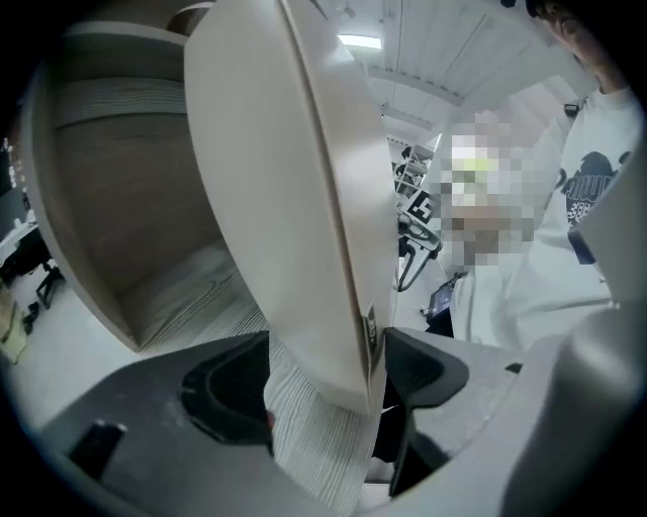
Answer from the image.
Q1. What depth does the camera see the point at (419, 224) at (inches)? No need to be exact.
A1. 10 in

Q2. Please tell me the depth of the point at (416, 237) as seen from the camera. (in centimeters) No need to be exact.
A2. 27 cm

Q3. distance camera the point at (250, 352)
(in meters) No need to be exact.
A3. 0.06 m

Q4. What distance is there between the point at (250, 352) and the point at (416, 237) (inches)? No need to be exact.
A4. 12 in

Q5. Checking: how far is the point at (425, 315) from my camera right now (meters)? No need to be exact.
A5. 1.24 m

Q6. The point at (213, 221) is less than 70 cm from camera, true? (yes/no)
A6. yes

